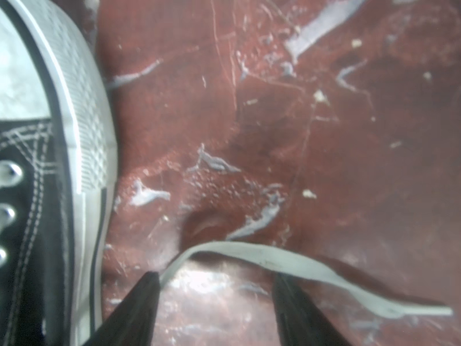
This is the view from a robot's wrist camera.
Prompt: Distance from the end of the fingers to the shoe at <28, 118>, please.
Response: 4.1 inches

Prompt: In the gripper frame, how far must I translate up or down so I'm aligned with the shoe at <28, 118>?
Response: up by 2.8 inches

